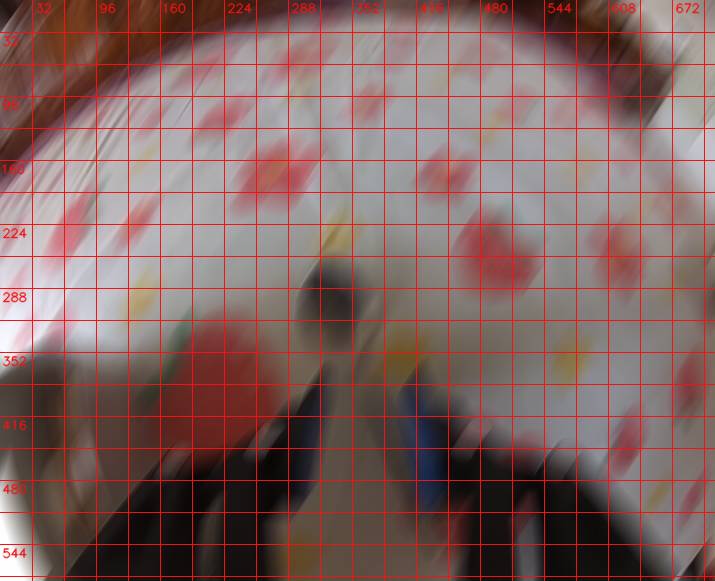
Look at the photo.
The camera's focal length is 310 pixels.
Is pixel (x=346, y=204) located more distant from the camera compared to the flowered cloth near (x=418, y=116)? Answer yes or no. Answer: No
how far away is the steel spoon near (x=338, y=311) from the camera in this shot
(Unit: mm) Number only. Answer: 146
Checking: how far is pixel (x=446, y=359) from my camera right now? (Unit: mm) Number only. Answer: 136
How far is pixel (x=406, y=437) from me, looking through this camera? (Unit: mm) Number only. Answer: 123
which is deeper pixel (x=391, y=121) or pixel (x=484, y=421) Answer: pixel (x=391, y=121)
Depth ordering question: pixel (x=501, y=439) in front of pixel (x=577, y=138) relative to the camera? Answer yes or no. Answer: Yes
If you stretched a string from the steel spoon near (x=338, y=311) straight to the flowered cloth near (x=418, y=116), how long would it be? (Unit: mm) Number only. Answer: 165
